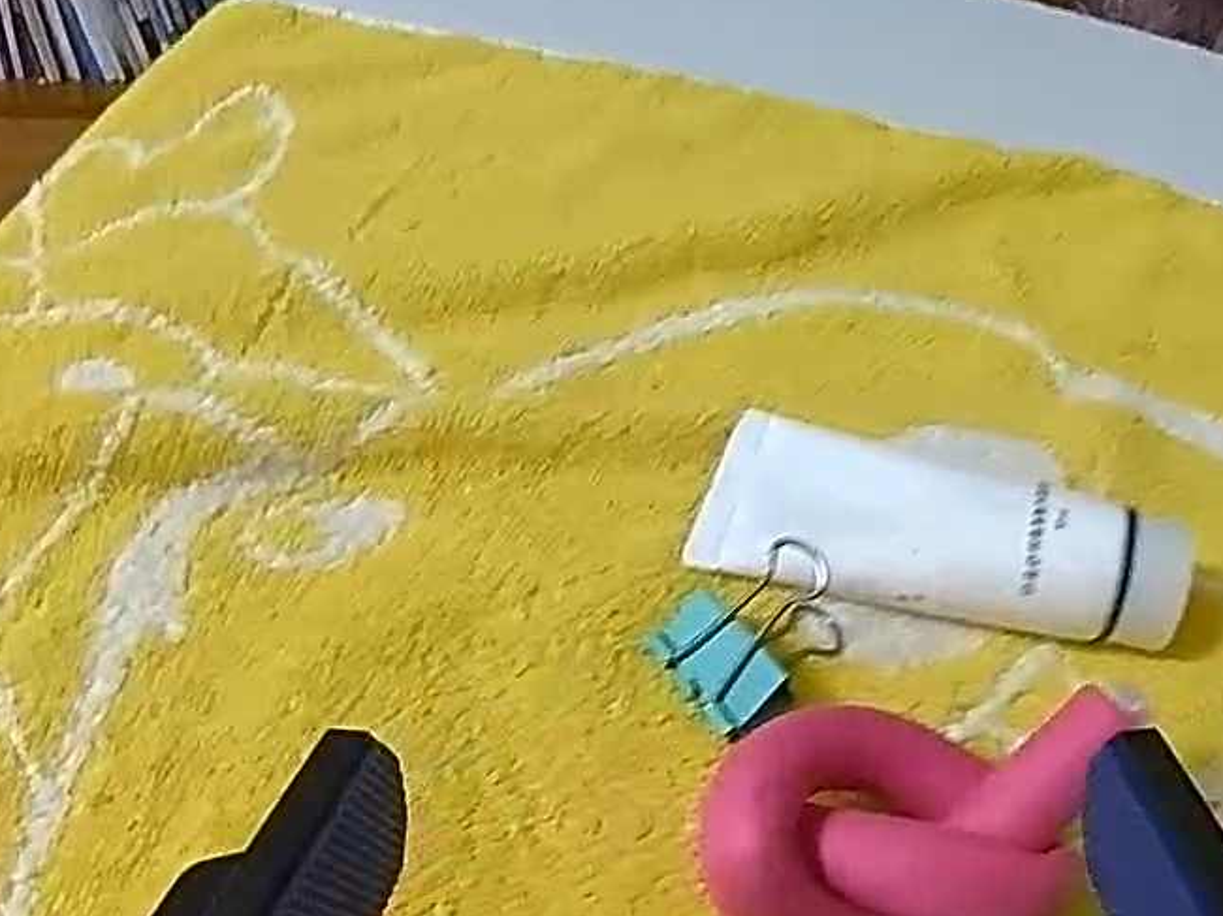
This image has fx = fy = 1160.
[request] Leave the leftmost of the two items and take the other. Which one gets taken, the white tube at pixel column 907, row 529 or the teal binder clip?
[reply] The white tube
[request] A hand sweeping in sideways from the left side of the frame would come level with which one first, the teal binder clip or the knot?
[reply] The teal binder clip
